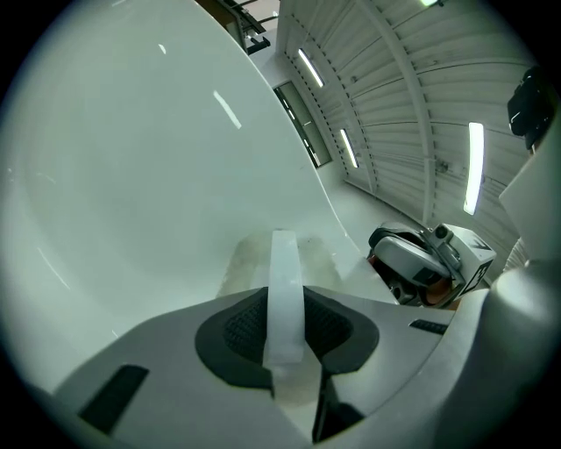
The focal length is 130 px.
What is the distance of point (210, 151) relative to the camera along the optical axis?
0.10 m

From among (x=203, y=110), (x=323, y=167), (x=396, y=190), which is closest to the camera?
(x=203, y=110)

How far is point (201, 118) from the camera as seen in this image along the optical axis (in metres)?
0.09

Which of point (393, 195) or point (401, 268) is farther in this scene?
point (393, 195)

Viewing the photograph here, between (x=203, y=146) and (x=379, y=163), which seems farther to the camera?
(x=379, y=163)

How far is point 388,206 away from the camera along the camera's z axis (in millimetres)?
3079

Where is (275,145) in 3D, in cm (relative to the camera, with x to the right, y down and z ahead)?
(-0.4, -7.0, 10.8)

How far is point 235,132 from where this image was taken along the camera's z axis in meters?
0.10

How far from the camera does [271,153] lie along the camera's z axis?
109 mm

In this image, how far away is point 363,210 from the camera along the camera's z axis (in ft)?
11.25

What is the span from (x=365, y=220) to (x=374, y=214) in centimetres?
33.3

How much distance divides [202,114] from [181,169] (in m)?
0.05

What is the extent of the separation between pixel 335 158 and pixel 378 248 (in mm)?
5284

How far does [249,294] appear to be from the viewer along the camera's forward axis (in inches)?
3.16

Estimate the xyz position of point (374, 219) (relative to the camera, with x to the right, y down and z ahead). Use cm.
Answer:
(248.5, -11.2, 306.0)

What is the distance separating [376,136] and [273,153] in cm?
373.8

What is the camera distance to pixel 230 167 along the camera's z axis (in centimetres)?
10.7

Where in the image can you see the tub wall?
(131, 174)

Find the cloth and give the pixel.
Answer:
(285, 281)
